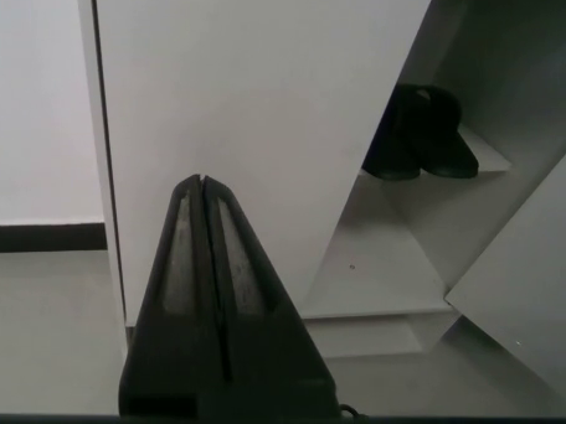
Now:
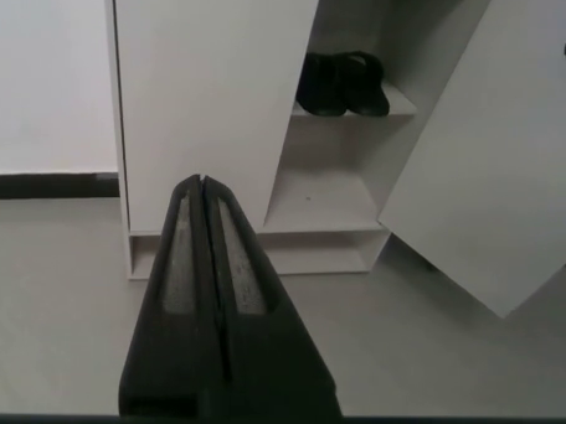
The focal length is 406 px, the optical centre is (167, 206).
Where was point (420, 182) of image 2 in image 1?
[516, 265]
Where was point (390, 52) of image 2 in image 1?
[465, 83]
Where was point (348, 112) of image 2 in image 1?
[422, 172]
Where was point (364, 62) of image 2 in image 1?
[429, 98]
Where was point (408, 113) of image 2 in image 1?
[500, 169]
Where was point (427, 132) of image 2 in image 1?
[535, 201]
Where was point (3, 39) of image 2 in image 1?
out of view
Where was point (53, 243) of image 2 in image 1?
[31, 316]
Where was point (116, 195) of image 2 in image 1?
[109, 248]
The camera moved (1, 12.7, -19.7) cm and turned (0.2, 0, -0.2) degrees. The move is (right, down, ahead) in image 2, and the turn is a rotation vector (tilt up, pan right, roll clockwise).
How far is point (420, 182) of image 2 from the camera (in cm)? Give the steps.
In image 1: (516, 265)
Lens distortion: too large to triangulate
Depth by eye ≈ 73.8 cm
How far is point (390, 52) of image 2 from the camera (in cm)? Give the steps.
In image 1: (465, 83)
Lens distortion: too large to triangulate
Depth by eye ≈ 81.9 cm
